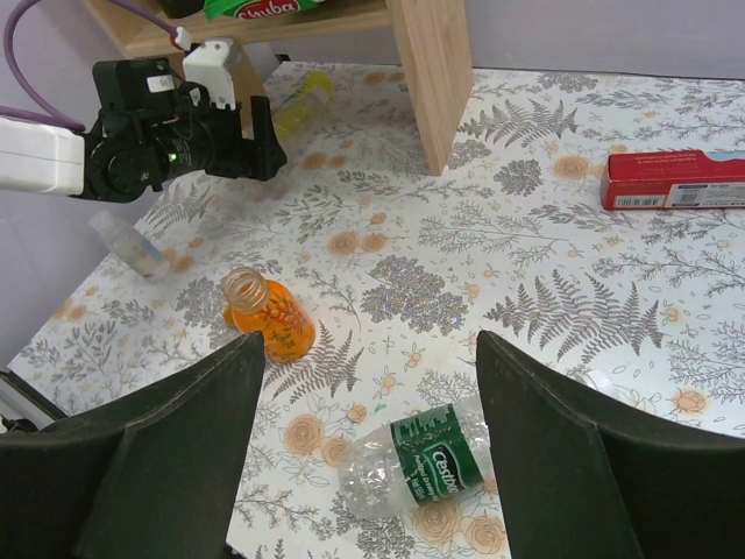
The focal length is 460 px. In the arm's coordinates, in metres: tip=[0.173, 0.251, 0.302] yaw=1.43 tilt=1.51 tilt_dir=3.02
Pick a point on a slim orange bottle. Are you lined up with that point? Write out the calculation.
Slim orange bottle: at (262, 305)
Where the gripper would land if it went straight down: (476, 507)
Offset right in the picture ≈ -0.167 m
Offset up in the picture ≈ 0.167 m
Picture right, in the arm's axes = (cos(yaw), sin(yaw)) = (cos(1.43), sin(1.43)) = (0.140, 0.990)
Picture up, in the arm's axes = (-sin(yaw), cos(yaw)) = (-0.990, 0.140)
Move = offset right × picture right + offset up × picture up = -0.167 × (0.140, 0.990) + 0.167 × (-0.990, 0.140) = (-0.189, -0.142) m
Target = tip + move = (0.173, 0.251) + (-0.189, -0.142) = (-0.016, 0.109) m
Length of the move = √((-0.189)² + (-0.142)²) = 0.236 m
Lined up (within 0.02 m)? 0.236 ≥ 0.02, so no
